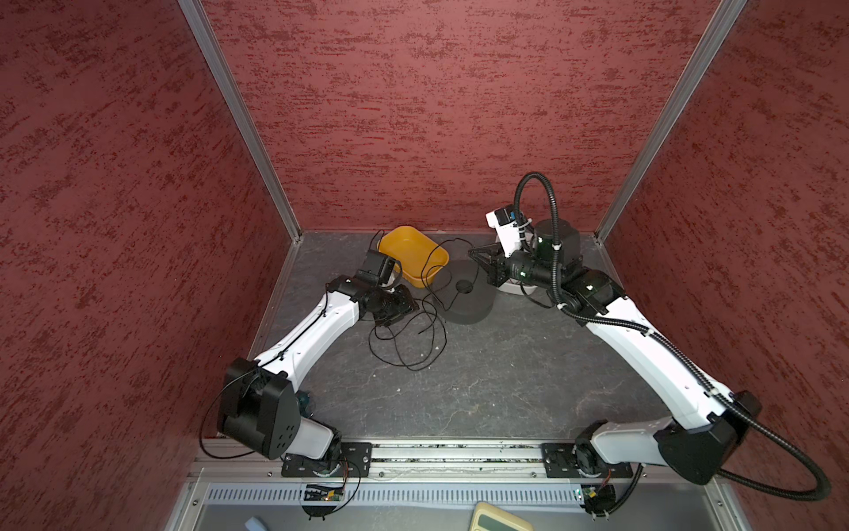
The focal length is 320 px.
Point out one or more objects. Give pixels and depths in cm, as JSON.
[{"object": "beige device at bottom", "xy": [485, 516], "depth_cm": 67.4}]
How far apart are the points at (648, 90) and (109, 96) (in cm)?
119.4
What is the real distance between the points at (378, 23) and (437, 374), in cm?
88.9
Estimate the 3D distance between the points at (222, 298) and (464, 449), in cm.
73.8
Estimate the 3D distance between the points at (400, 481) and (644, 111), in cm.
116.1
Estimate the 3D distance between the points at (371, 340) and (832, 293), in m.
0.974
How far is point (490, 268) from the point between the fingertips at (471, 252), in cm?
6.7
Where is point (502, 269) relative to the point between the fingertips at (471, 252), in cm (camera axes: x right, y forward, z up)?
5.1, -8.2, -3.6
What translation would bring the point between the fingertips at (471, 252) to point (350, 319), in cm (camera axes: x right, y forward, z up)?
-22.9, -11.9, -12.5
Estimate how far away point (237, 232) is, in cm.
92.0
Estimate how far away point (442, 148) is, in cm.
98.5
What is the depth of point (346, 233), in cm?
123.8
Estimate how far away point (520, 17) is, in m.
0.727
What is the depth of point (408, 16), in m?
0.727
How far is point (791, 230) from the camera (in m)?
0.601
